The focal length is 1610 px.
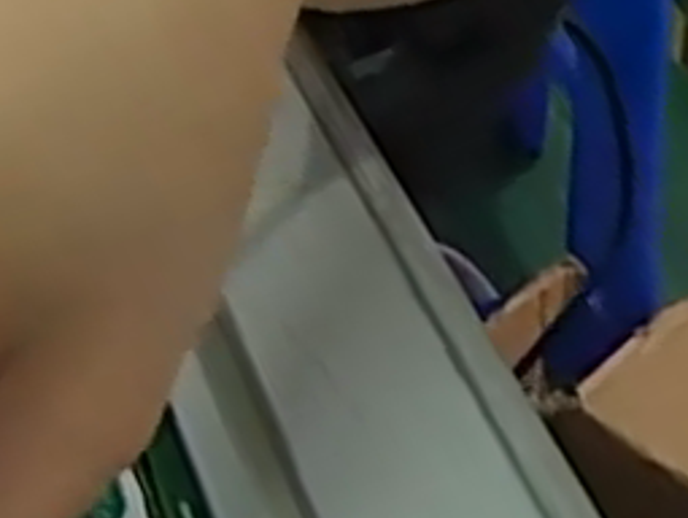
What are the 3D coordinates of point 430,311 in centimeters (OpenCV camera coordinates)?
(1.3, 0.8, 24.3)

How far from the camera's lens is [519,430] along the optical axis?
22.8 cm

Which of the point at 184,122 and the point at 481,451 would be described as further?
the point at 481,451

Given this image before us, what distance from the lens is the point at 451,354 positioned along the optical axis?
237mm

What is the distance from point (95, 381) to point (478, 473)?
0.224 feet

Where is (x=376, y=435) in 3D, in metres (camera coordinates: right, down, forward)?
(0.004, 0.024, 0.227)

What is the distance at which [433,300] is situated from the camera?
245mm

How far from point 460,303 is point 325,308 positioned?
2.0 cm

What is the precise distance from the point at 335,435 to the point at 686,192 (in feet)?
3.717

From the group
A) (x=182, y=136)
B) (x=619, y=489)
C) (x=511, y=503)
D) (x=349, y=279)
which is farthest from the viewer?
(x=619, y=489)

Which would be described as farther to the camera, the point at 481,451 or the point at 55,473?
the point at 481,451

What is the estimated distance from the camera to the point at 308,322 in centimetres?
24.1

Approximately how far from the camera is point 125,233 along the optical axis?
16.8cm

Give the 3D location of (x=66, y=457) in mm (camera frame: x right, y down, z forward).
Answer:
(-30, 21, 174)

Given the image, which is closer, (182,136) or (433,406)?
(182,136)

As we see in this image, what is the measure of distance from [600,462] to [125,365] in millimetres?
806

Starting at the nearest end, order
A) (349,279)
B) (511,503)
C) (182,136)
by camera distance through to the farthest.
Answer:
(182,136) < (511,503) < (349,279)

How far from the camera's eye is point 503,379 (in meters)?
0.236

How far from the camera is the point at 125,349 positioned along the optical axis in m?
0.174

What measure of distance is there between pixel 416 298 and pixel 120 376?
79mm

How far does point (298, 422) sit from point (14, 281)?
0.077 meters

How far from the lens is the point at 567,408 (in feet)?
3.200

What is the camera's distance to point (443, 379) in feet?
0.766
